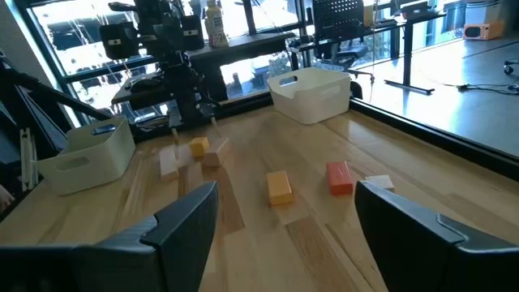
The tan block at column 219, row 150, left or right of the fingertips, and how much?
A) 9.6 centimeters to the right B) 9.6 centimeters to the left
B) 9.6 centimeters to the left
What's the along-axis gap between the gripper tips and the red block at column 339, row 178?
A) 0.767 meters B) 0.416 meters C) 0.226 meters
C) 0.226 meters
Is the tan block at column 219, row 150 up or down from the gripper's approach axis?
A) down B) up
A) down
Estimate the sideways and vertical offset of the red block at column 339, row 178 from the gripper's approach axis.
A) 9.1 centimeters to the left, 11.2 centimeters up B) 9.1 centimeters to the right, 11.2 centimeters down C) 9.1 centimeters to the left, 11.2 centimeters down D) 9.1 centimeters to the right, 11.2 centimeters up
B) 9.1 centimeters to the right, 11.2 centimeters down
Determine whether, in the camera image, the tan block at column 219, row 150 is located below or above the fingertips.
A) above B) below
A) above
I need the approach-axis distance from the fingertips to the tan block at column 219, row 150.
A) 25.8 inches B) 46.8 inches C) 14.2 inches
C) 14.2 inches
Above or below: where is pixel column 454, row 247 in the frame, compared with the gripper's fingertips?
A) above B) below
B) below
